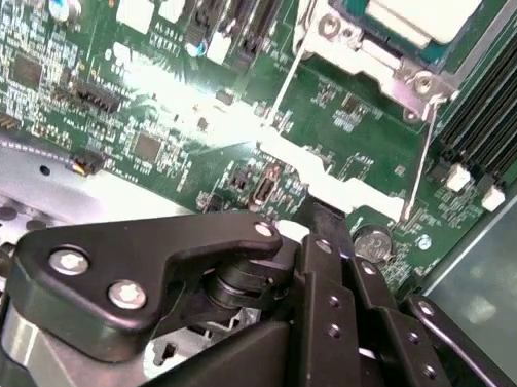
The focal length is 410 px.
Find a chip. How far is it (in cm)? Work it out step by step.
Pixel: (27, 71)
Opposite edges: (12, 67), (40, 76)
Size in the image = sqrt((40 - 12)^2 + (76 - 67)^2) = 29 px
True size: about 1.2 cm
Distance = focal length * true size / size in the image = 410 * 1.2 / 29 = 17.0 cm
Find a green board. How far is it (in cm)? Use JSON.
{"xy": [196, 149], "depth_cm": 19.4}
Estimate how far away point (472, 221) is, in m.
0.209
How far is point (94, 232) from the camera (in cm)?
8.1
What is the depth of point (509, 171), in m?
0.192
